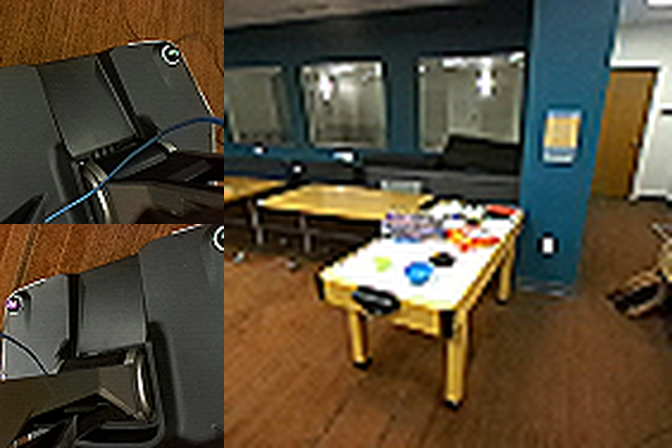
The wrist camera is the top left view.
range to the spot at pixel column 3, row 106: 40.5 centimetres.
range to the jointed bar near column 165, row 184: 26.4 centimetres.
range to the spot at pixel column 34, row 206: 10.5 centimetres.
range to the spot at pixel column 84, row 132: 49.7 centimetres.
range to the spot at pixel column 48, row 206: 37.1 centimetres.
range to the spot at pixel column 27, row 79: 44.1 centimetres.
